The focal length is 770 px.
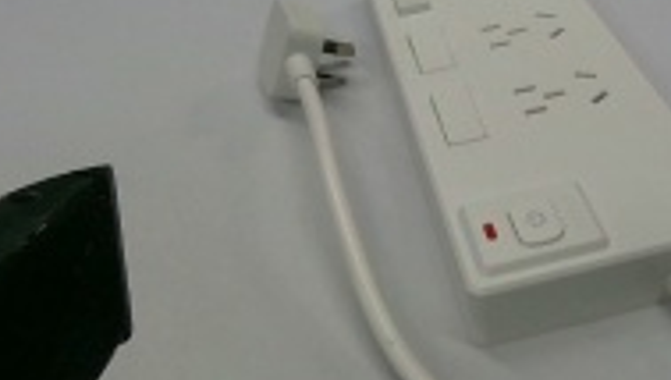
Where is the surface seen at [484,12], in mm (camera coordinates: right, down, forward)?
(62, -74, 314)

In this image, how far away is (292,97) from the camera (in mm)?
326

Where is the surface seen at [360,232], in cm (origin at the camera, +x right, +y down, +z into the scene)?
(0.9, 1.5, 27.2)

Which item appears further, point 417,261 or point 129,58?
point 129,58

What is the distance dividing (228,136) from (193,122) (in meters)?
0.02

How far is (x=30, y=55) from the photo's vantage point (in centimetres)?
40.7

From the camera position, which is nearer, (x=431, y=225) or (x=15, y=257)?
(x=15, y=257)

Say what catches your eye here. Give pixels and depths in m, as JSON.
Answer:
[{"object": "white plug", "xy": [292, 47], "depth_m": 0.311}, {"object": "white power strip", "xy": [548, 118], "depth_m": 0.259}]

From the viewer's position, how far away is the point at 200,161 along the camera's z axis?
1.039 ft

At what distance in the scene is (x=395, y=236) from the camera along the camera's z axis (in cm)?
26.6

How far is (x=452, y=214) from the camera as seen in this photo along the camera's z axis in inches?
9.26

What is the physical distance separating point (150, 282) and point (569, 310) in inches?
5.51

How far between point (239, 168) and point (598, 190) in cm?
14.1

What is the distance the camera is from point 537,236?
8.62 inches

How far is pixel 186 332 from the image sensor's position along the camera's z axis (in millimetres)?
254

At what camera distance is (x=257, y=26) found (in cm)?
38.8

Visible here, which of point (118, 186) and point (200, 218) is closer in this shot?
point (200, 218)

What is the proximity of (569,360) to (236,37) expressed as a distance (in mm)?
237
